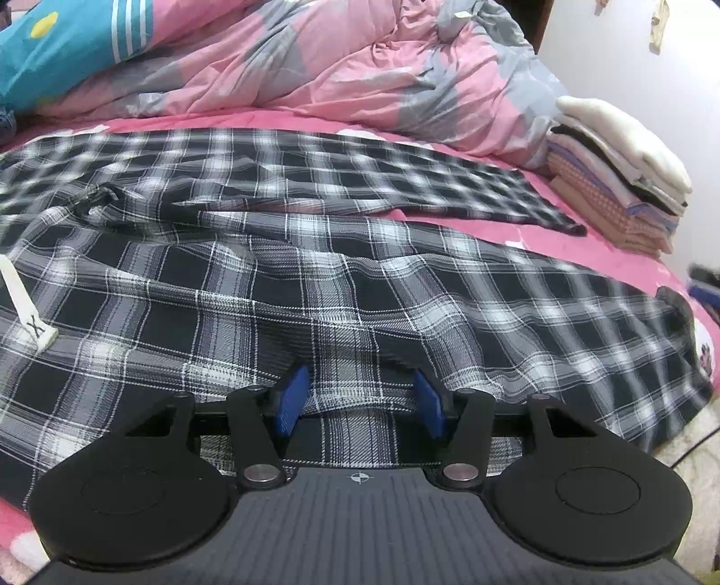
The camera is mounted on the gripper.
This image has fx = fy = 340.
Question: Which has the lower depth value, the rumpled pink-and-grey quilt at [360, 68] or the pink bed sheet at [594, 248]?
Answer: the pink bed sheet

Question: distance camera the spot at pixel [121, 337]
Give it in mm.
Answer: 137 millimeters

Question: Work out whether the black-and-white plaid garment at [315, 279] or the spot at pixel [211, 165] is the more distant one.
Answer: the spot at pixel [211, 165]

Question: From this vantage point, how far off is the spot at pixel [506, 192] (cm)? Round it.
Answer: 48 centimeters

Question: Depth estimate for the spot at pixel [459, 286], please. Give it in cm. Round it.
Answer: 23 centimeters

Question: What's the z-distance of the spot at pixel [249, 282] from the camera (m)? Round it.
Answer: 0.19 meters

